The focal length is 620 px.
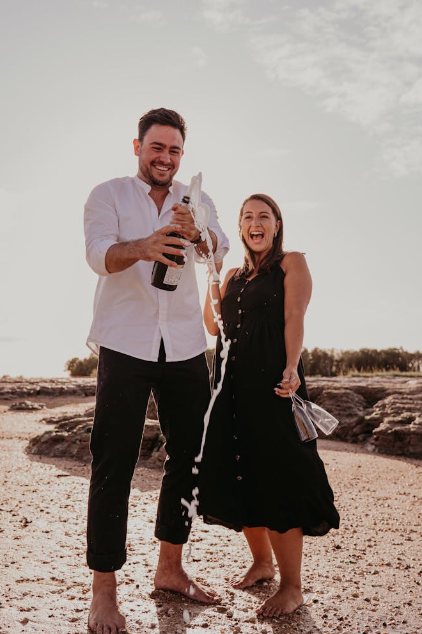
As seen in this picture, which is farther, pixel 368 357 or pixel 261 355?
pixel 368 357

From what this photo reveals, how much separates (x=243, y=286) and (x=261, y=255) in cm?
21

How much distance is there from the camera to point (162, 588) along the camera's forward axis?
324 centimetres

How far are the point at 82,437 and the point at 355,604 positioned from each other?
4.49 meters

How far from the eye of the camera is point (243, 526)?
321cm

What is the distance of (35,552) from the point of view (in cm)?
380

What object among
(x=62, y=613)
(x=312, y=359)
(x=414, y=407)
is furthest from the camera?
(x=312, y=359)

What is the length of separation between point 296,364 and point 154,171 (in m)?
1.23

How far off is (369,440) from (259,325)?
5610mm

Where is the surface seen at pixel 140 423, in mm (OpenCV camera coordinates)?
(-348, 523, 3025)

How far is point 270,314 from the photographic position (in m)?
3.25

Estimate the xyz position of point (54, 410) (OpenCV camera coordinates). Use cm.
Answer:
(-296, 175, 1156)

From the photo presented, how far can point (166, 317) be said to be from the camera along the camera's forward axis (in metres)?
3.09

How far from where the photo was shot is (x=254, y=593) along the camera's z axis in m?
3.28

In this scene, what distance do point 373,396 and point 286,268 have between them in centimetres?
698

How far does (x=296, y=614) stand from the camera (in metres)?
3.02

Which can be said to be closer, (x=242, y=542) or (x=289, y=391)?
(x=289, y=391)

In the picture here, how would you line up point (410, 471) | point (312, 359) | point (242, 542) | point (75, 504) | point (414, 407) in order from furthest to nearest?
point (312, 359), point (414, 407), point (410, 471), point (75, 504), point (242, 542)

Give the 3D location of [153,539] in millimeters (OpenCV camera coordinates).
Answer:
(-396, 1518, 4210)

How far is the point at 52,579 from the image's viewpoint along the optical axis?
133 inches

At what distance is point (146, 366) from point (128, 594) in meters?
1.22

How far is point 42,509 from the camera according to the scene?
481 cm

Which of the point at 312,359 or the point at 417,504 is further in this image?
the point at 312,359
